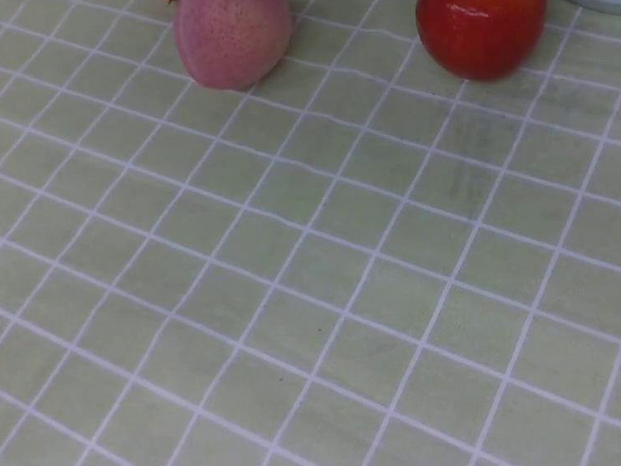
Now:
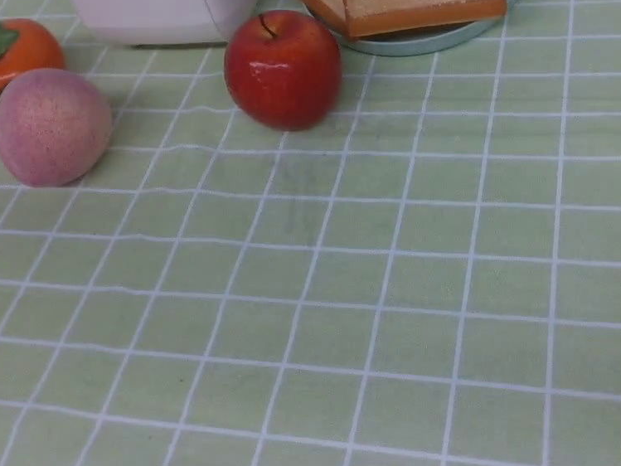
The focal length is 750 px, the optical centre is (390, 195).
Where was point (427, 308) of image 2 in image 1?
[585, 323]
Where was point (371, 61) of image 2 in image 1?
[576, 13]
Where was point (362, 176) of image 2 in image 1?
[541, 151]
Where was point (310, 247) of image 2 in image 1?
[470, 220]
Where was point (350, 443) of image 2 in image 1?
[477, 448]
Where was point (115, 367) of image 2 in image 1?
[258, 298]
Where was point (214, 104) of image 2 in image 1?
[395, 30]
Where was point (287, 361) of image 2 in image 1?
[426, 341]
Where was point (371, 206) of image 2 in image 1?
[544, 189]
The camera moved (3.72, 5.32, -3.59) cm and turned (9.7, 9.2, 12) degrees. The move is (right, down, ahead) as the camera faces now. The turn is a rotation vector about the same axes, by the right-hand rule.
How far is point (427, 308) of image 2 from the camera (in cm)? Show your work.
Match in image 1: (585, 323)
Lens distortion: small
Without the rotation = (585, 323) rotated by (-9.7, -9.2, -12) degrees = (502, 420)
Disparity in y = 420 - 308 = 112 px
Pixels from centre = 420 - 195 = 225 px
Depth = (focal length * move down - pixels from centre * move ahead) / disparity = (750 * 5.32 - 225 * (-3.59)) / 112 = (3990 - (-807.75)) / 112 = 4797.75 / 112 = 42.8 cm
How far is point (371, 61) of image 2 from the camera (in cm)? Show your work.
Match in image 1: (576, 13)
Lens distortion: small
Without the rotation = (576, 13) rotated by (-9.7, -9.2, -12) degrees = (423, 125)
Disparity in y = 125 - 61 = 64 px
Pixels from centre = 125 - 195 = -70 px
Depth = (focal length * move down - pixels from centre * move ahead) / disparity = (750 * 5.32 - (-70) * (-3.59)) / 64 = (3990 - 251.3) / 64 = 3738.7 / 64 = 58.4 cm
